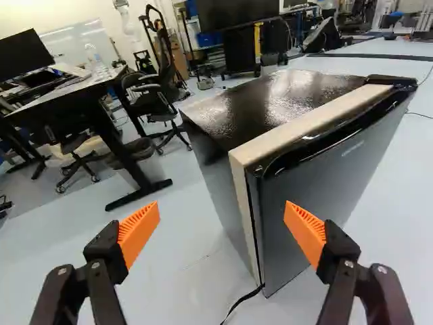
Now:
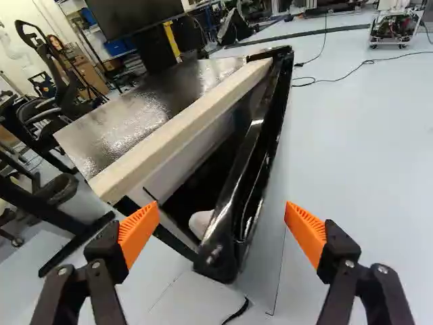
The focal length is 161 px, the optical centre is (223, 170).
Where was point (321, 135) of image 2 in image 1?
[399, 173]
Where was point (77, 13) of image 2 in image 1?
[183, 4]
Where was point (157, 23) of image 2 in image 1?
[250, 22]
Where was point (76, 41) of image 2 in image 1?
[175, 28]
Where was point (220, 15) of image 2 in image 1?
[312, 22]
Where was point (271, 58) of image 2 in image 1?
[391, 86]
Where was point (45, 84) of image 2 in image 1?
[144, 61]
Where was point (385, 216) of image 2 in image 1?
out of view
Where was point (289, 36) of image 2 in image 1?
[387, 56]
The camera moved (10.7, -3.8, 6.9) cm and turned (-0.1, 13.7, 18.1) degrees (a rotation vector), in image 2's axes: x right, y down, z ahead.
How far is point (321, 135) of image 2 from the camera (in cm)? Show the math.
Same point in image 1: (399, 173)
Lens distortion: too large to triangulate
Estimated depth ≈ 128.9 cm
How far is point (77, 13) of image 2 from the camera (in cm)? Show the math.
Same point in image 1: (183, 4)
Lens distortion: too large to triangulate
Estimated depth ≈ 261.3 cm
